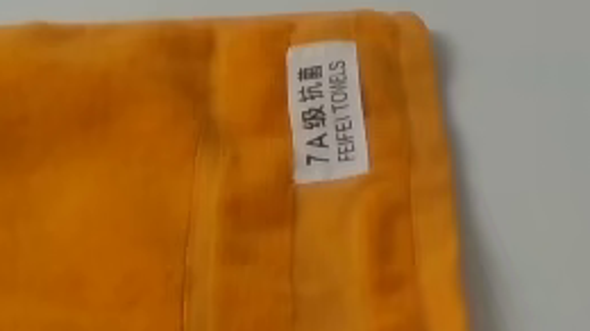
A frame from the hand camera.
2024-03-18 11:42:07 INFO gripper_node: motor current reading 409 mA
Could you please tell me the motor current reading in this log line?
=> 409 mA
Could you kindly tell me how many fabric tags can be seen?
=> Just one.
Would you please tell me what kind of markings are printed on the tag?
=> The tag has dark printed text in both Chinese characters and Latin letters.
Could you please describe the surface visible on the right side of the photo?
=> It is a plain, pale grey surface.
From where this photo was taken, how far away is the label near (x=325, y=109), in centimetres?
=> 52
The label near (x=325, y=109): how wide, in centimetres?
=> 3
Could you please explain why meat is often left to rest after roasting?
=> Resting lets the juices settle back through the meat, so it stays moister when sliced.
